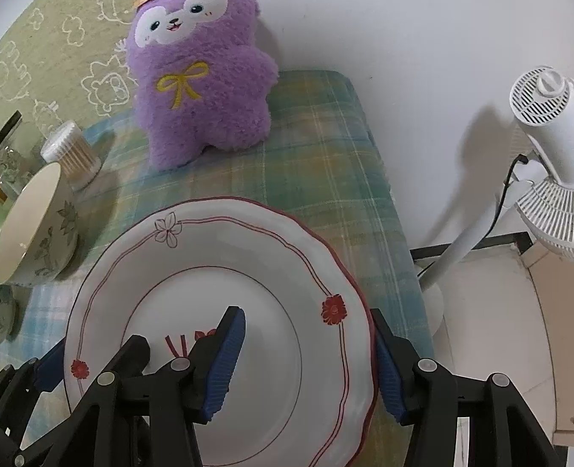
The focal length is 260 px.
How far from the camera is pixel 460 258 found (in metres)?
0.447

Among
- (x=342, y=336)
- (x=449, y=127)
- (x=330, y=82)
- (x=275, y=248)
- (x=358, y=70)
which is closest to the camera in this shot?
(x=342, y=336)

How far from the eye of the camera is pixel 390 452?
0.307 ft

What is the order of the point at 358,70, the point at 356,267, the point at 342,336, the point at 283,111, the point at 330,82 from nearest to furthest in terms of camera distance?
the point at 342,336
the point at 356,267
the point at 283,111
the point at 330,82
the point at 358,70

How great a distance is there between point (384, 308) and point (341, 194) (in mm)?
83

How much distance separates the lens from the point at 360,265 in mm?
152

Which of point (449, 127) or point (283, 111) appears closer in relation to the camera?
point (283, 111)

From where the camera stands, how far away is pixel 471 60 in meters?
0.252

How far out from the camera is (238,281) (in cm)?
14.2

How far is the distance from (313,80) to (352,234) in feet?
0.689

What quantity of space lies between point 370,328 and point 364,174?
4.87 inches

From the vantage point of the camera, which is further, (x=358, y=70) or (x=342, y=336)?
(x=358, y=70)

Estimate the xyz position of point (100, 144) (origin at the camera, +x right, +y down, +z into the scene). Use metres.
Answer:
(-0.266, -0.128, 0.287)

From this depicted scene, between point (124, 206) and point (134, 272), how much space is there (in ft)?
0.340

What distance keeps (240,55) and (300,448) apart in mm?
260

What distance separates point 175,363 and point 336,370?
0.209ft

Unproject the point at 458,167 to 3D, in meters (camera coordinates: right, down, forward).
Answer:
(0.358, -0.146, 0.457)

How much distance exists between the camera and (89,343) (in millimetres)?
119

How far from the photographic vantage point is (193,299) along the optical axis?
142 mm

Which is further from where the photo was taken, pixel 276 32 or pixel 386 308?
pixel 276 32

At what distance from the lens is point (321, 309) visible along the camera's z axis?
111 millimetres

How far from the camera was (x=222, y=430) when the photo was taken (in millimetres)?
107

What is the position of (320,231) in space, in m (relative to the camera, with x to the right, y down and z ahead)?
(0.021, -0.001, 0.167)
